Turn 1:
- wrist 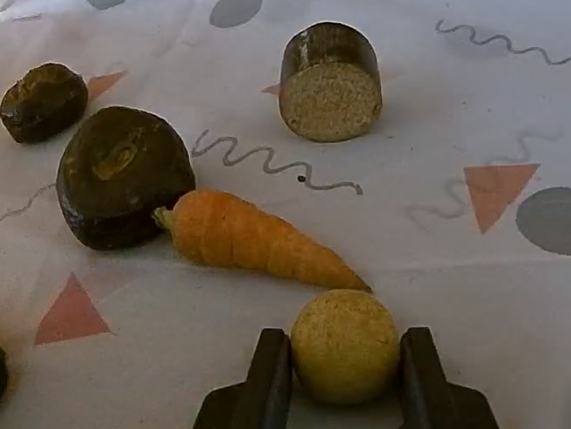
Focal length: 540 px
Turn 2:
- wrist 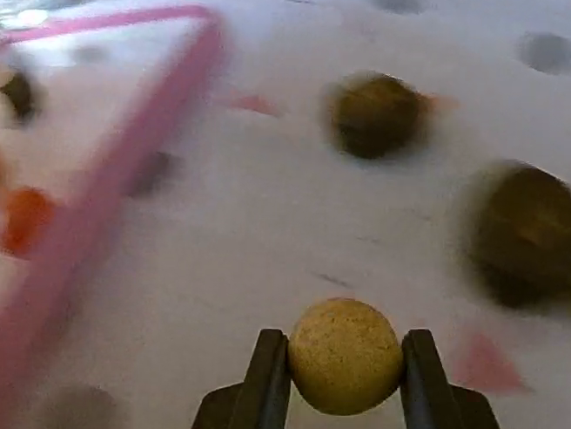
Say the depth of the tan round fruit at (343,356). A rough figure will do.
11 cm
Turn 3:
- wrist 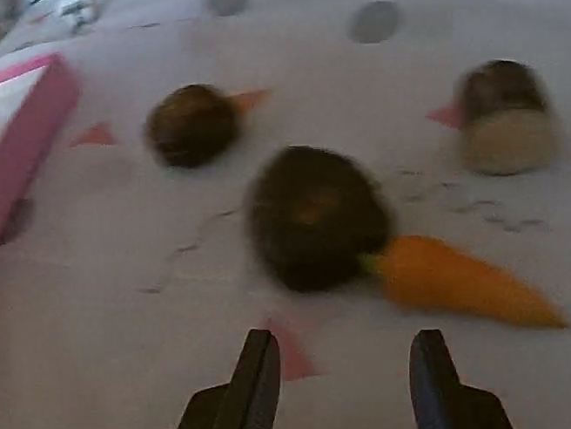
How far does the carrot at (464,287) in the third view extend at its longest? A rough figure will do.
5 cm
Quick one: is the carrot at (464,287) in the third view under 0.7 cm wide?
no
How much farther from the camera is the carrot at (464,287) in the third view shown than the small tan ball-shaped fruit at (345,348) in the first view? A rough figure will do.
4 cm
